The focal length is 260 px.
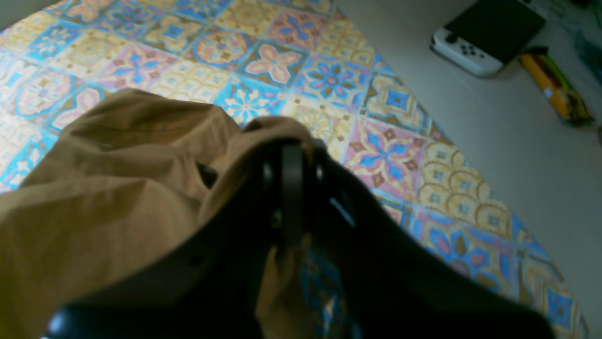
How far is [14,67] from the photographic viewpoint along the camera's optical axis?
362 mm

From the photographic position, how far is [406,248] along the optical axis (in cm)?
6.3

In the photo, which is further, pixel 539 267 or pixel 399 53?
pixel 399 53

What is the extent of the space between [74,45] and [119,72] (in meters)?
0.105

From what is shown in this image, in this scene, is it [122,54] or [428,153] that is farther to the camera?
[122,54]

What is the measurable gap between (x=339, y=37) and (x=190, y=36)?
0.763 ft

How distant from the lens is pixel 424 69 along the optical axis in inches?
14.43

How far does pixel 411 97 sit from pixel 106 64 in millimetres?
430

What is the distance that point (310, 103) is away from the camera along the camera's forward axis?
33.4 cm

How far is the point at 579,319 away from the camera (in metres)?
0.214

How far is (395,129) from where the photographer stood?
1.030 feet

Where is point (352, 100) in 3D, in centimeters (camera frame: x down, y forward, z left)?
(-9.1, 33.7, -6.6)

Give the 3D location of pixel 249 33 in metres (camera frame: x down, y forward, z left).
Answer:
(-0.215, 0.404, 0.082)

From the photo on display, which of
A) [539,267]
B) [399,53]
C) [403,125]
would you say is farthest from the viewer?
[399,53]

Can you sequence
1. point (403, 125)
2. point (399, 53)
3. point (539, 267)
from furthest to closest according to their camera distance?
point (399, 53) > point (403, 125) > point (539, 267)

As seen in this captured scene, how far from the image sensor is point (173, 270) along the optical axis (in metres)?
0.055

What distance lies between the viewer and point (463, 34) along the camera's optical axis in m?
0.377

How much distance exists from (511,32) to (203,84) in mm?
461

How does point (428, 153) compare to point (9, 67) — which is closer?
point (428, 153)

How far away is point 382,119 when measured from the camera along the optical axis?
32.1 cm

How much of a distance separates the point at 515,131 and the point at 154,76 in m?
0.476

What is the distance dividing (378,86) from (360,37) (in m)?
0.108

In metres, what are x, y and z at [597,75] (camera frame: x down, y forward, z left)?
(-0.138, 0.366, -0.431)
